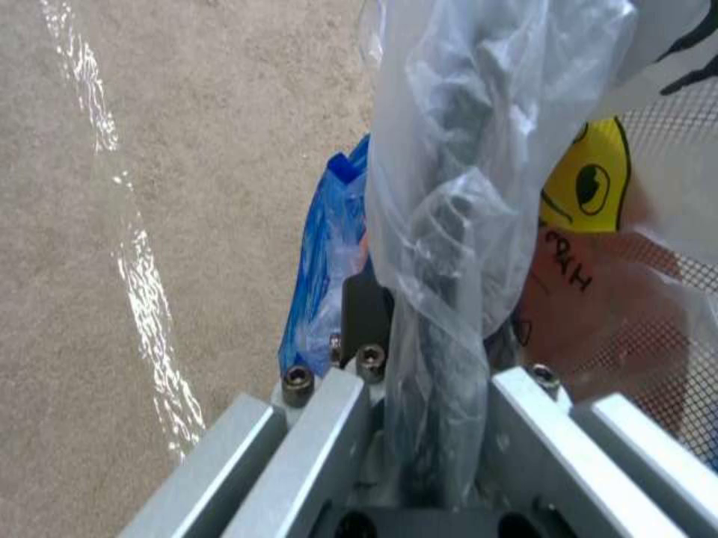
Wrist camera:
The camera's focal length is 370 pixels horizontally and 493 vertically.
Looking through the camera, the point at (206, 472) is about 2.6 inches away.
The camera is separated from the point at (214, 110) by 20.0 inches.
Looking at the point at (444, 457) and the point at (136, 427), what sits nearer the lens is the point at (444, 457).
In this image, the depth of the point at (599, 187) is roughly 7.1 inches.
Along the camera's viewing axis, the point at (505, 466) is 3.3 inches out.
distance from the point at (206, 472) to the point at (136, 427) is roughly 16.2 inches
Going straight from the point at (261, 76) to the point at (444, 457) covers 21.4 inches.
